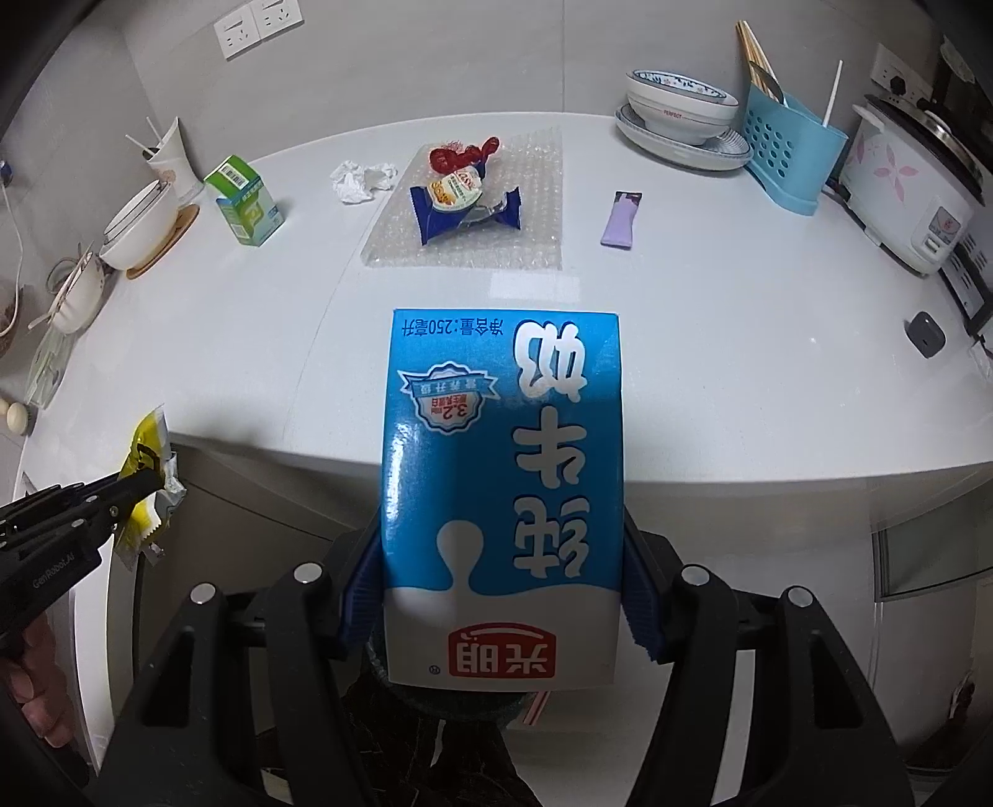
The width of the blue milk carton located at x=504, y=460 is 60 millimeters.
